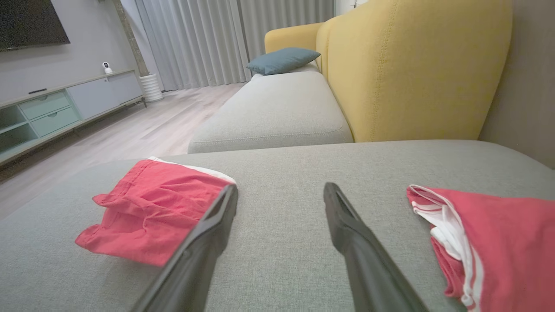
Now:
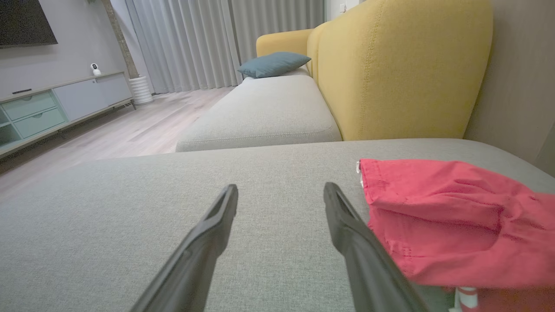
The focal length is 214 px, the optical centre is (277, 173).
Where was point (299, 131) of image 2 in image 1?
[310, 131]
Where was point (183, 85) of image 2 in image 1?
[192, 82]
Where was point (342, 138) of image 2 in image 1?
[354, 139]
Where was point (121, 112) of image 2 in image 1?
[132, 110]
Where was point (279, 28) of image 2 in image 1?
[288, 23]
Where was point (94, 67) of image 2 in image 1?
[106, 66]
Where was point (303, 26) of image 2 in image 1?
[312, 20]
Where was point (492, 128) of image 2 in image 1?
[509, 129]
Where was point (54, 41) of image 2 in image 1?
[67, 41]
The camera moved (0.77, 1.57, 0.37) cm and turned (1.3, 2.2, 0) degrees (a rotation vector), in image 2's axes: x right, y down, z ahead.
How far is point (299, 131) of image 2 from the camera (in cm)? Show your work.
Same point in image 1: (310, 131)
Lens distortion: small
Without the rotation = (310, 131) rotated by (-1.3, -2.2, 0) degrees = (302, 136)
Disparity in y = 136 - 131 = 5 px, too small to triangulate
Estimated depth ≈ 65.9 cm
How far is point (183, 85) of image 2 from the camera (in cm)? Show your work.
Same point in image 1: (192, 82)
Lens distortion: small
Without the rotation = (192, 82) rotated by (-1.3, -2.2, 0) degrees = (183, 86)
Disparity in y = 86 - 85 = 1 px, too small to triangulate
Estimated depth ≈ 374.3 cm
